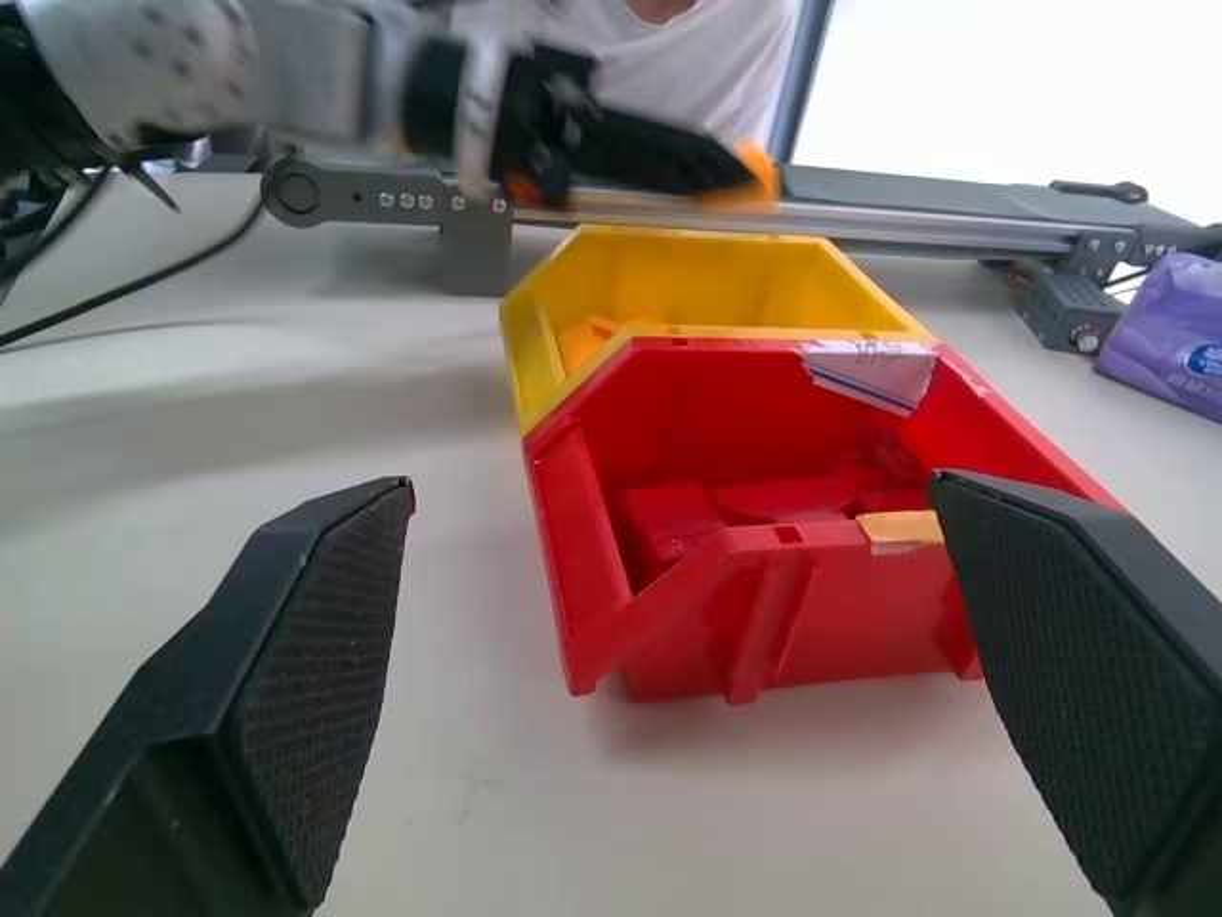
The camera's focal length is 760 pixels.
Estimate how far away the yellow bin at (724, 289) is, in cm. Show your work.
Real size ≈ 17.7 cm
Opposite edges: (506, 341), (848, 261)
Size in the image = √((848 - 506)² + (341 - 261)²) = 351 px
Depth = focal length × real size / size in the image = 760 × 17.7 / 351 = 38.3 cm
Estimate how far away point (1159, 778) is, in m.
0.061
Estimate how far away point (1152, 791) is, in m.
0.062
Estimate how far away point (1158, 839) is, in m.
0.062
